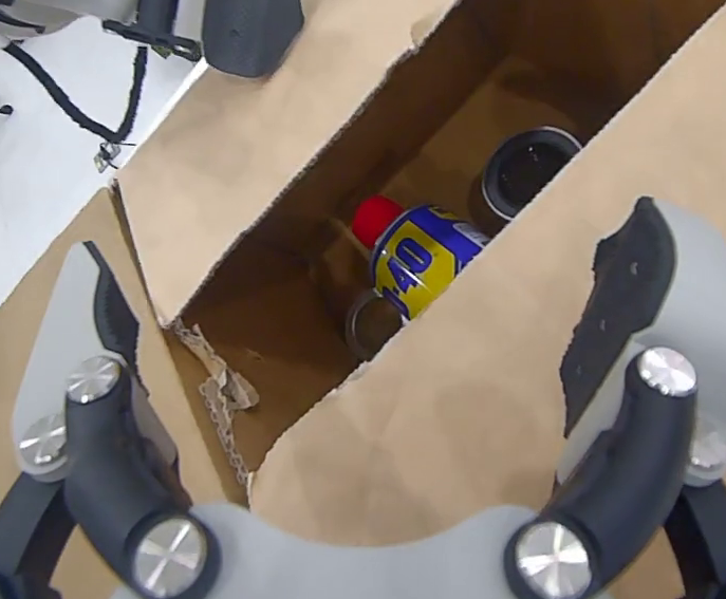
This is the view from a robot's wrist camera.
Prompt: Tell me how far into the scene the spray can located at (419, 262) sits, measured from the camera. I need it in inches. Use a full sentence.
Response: The distance between the lens and the spray can located at (419, 262) is 10.5 inches.

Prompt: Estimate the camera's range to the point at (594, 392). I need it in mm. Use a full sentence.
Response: From the lens, the point at (594, 392) is about 85 millimetres away.

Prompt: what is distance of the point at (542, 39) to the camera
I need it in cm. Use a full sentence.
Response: The distance from the camera to the point at (542, 39) is 26.4 centimetres.

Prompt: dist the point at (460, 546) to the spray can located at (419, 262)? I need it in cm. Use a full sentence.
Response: The vector from the point at (460, 546) to the spray can located at (419, 262) has a length of 20.7 centimetres.

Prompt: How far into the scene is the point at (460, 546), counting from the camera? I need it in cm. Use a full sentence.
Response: The camera sees the point at (460, 546) at a depth of 6.6 centimetres.

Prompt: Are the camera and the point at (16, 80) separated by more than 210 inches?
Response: No

